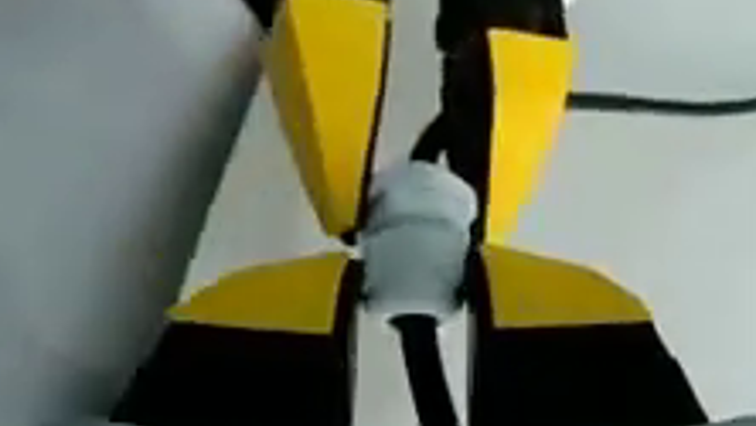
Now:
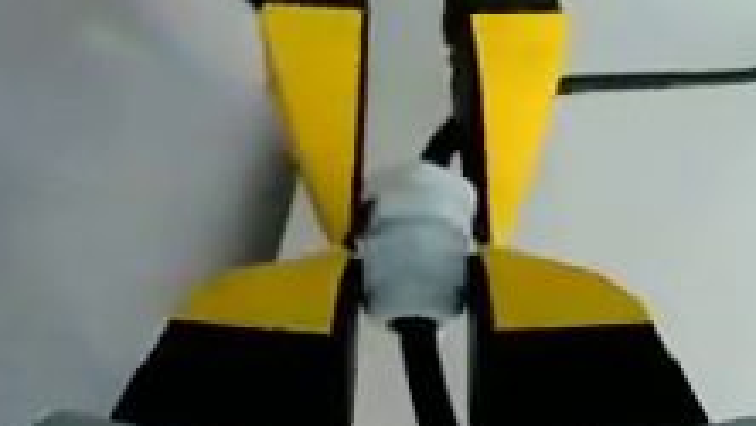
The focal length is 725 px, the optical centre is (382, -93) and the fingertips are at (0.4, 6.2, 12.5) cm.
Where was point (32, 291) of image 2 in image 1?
out of view
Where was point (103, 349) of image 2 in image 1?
[28, 288]
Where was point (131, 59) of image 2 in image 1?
out of view
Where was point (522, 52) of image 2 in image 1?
[532, 72]
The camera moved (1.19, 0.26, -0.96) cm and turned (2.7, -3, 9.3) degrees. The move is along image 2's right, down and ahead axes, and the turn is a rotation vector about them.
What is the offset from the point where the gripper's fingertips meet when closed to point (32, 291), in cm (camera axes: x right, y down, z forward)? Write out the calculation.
Match in image 1: out of view, so can't triangulate
Depth ≈ 23.3 cm
Right of the camera ≈ -13.9 cm
Down from the camera ≈ 15.2 cm
From the fingertips = (right, down, depth) − fingertips = (-13.9, 15.2, 23.3) − (0.4, 6.2, 12.5) = (-14.3, 9.0, 10.8) cm
Is that point where the fingertips would close? no
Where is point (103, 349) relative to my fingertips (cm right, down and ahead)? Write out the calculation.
Match in image 1: (28, 288)
Lens distortion: too large to triangulate
Depth ≈ 23.6 cm
Right of the camera ≈ -11.2 cm
Down from the camera ≈ 17.8 cm
From the fingertips = (right, down, depth) − fingertips = (-11.2, 17.8, 23.6) − (0.4, 6.2, 12.5) = (-11.6, 11.6, 11.1) cm
Is that point where the fingertips would close? no
